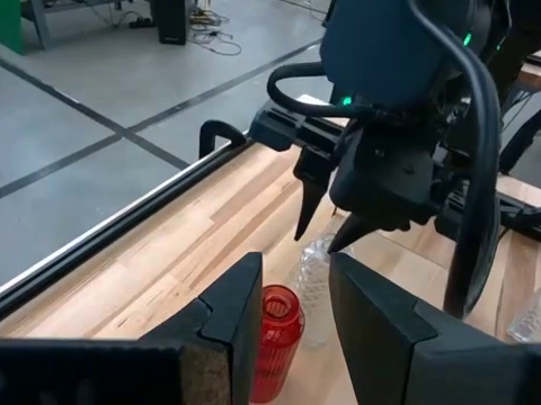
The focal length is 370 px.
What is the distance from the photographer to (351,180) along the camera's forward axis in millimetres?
207

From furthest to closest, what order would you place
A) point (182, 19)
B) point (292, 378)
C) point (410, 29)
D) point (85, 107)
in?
1. point (182, 19)
2. point (85, 107)
3. point (292, 378)
4. point (410, 29)

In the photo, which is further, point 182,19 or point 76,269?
point 182,19

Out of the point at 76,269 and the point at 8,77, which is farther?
the point at 8,77

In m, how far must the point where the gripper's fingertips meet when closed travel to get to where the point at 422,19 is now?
0.112

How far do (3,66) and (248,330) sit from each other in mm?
3507

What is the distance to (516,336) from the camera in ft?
1.590

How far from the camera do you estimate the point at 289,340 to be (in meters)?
0.276

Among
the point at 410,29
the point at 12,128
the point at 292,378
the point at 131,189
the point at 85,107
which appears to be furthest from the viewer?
the point at 85,107

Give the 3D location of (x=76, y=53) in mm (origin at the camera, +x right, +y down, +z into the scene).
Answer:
(-1643, -1262, 3055)

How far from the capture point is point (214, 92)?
2845mm

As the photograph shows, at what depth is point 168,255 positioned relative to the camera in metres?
0.515

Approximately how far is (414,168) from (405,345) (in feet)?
0.557

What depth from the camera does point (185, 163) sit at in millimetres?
2102

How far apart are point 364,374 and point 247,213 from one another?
0.526 m

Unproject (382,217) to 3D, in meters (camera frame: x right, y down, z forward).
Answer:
(0.067, 0.009, 0.217)

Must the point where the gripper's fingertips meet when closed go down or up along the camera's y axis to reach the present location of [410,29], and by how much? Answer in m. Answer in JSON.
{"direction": "up", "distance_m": 0.091}

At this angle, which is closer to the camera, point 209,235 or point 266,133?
point 266,133

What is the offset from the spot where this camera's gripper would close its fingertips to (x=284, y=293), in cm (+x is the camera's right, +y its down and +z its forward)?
(0.2, 5.1, 17.5)

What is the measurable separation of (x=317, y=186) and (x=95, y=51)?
3.494 meters

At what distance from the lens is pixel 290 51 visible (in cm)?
375.1

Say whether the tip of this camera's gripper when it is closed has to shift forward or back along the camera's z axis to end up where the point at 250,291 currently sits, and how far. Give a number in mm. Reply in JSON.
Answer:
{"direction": "back", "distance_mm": 32}

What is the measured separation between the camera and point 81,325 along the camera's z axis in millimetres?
422

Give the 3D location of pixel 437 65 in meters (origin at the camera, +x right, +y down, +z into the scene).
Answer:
(0.069, -0.057, 0.151)

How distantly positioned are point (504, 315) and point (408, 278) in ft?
0.529

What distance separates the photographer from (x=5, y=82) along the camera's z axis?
8.347 feet

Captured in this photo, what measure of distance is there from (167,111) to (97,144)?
568 millimetres
